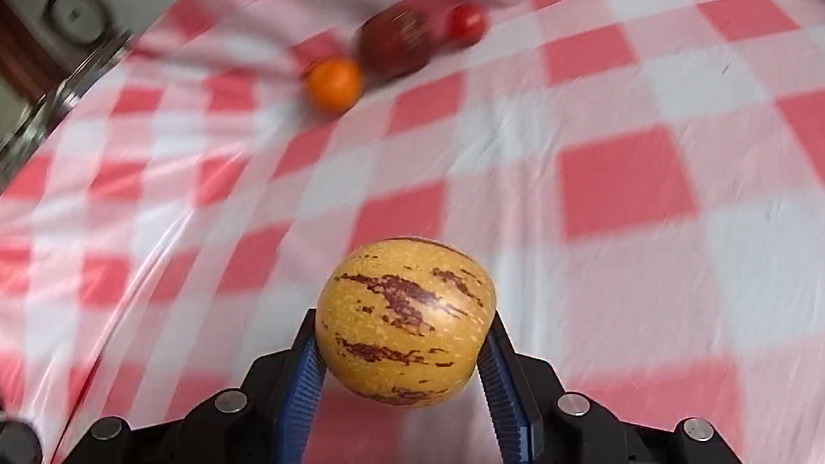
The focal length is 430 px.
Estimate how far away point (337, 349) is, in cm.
9.6
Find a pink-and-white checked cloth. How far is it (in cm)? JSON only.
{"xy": [690, 148], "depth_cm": 15.0}
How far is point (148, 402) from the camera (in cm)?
23.5
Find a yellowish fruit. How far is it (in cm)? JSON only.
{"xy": [405, 312], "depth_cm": 9.2}
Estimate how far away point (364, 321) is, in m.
0.09
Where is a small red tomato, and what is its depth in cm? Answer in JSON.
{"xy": [467, 20], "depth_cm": 29.8}
